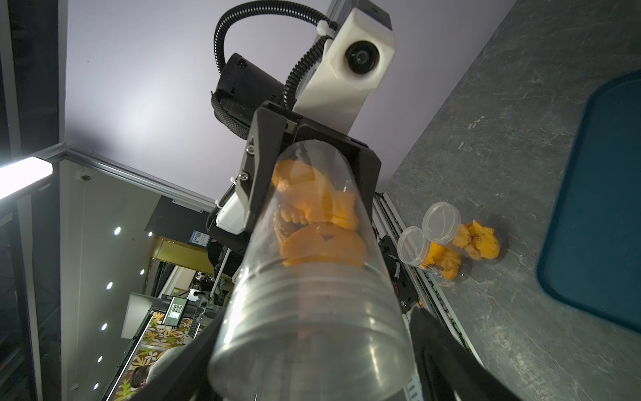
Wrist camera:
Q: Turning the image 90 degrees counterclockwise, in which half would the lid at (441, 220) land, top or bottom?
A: Top
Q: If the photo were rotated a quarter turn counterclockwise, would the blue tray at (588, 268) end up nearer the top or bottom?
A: Top
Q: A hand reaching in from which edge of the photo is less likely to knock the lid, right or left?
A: Left
